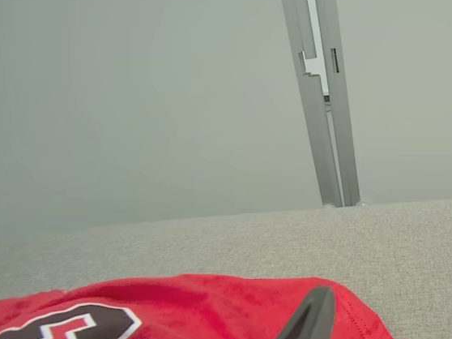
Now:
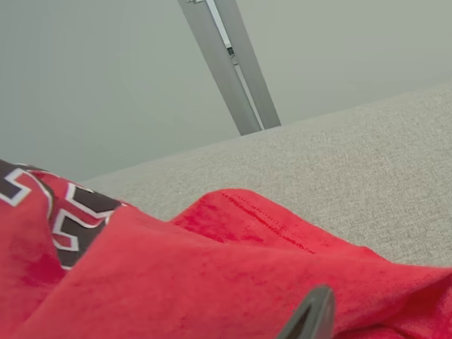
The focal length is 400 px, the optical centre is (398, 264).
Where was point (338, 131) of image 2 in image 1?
[423, 231]
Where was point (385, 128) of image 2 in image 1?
out of view
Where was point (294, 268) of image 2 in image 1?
out of view
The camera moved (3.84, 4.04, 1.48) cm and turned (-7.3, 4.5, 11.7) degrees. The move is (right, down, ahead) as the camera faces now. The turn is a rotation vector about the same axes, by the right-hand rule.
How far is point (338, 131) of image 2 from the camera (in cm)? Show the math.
Match in image 1: (423, 231)
Lens distortion: small
Corrected for the turn = (423, 231) rotated by (7.3, -4.5, -11.7) degrees = (379, 178)
Parallax in y = 178 − 131 = 47 px
Pixels from centre = 178 − 264 = -86 px
Depth = (focal length × move down − pixels from centre × move ahead) / parallax = (400 × 4.04 − (-86) × 1.48) / 47 = (1616 − (-127.28)) / 47 = 1743.28 / 47 = 37.1 cm
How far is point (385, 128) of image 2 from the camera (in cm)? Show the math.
Match in image 1: out of view, so can't triangulate
Estimated depth ≈ 35.6 cm
